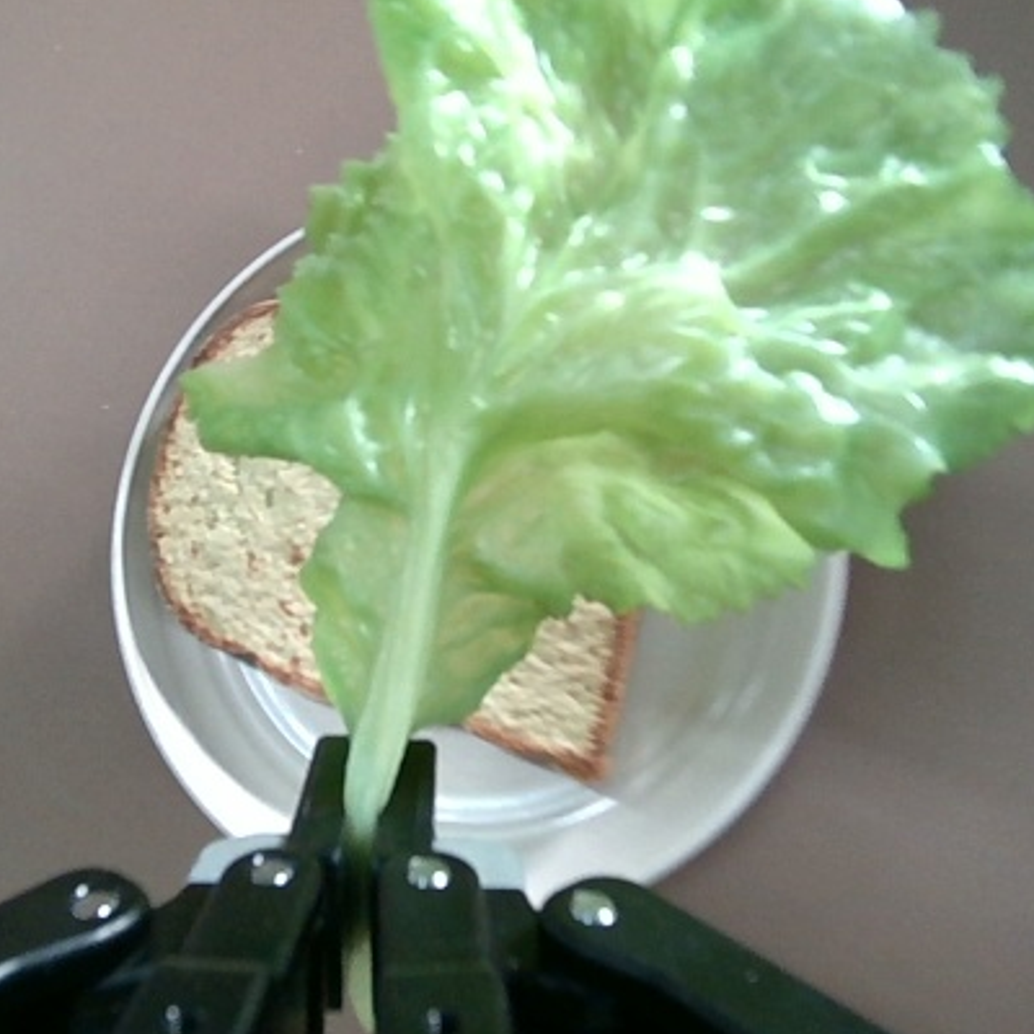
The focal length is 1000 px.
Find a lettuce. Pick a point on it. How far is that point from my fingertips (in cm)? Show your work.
Where the fingertips would meet: pixel (379, 802), depth ~ 16.4 cm
Lettuce: pixel (683, 277), depth ~ 13.2 cm
Ahead = object depth - fingertip depth = 13.2 - 16.4 = -3.2 cm
Right of the fingertips ~ 4.2 cm
Down from the fingertips ~ -8.1 cm
Total distance = sqrt(ahead**2 + right**2 + down**2) = sqrt((-3.2)**2 + 4.2**2 + (-8.1)**2) = 9.7 cm
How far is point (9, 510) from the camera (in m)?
0.331
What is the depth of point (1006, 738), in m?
0.244
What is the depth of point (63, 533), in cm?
32.4
